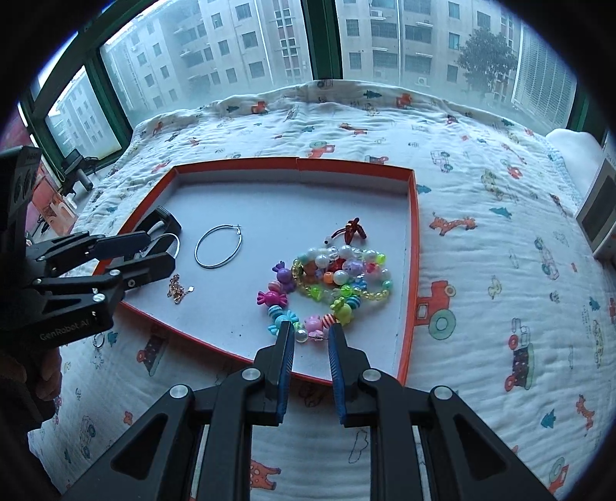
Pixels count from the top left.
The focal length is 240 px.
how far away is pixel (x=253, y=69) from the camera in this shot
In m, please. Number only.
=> 0.351
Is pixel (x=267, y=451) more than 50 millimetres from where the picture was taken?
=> yes
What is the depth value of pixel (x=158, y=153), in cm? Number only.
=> 36.9
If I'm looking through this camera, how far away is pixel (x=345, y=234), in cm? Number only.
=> 18.5
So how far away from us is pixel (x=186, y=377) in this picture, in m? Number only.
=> 0.142
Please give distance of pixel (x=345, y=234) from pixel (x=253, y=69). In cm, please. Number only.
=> 44.0
